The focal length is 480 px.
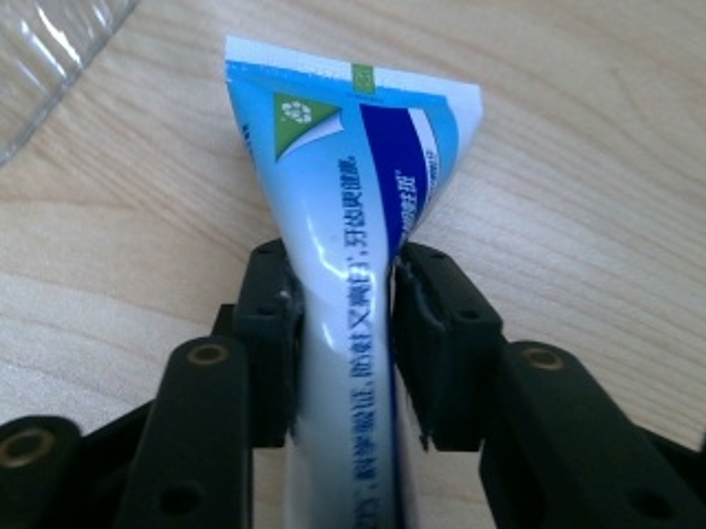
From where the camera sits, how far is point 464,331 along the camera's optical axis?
7.5cm

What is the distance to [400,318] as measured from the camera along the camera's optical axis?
0.093 metres

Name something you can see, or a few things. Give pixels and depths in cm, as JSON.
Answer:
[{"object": "blue-and-white toothpaste tube", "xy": [354, 155], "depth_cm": 8.6}]

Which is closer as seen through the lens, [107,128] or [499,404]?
[499,404]

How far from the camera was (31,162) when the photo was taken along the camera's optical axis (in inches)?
4.39

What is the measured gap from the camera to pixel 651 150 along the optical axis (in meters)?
0.141

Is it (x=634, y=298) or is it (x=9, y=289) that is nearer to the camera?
(x=9, y=289)

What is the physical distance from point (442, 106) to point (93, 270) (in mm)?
88

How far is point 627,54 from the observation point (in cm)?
14.2

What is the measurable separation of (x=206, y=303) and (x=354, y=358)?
50mm

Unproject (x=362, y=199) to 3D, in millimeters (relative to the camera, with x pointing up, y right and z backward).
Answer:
(12, 2, -85)

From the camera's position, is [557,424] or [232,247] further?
[232,247]

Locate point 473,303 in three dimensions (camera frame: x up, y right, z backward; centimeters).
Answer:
(-0.6, 1.9, -8.0)

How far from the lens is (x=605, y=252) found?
13.6 cm

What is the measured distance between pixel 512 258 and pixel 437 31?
0.213ft

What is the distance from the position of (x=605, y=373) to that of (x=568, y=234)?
1.49 inches

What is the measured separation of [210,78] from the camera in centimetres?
12.1

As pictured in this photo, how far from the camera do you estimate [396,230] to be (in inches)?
3.42
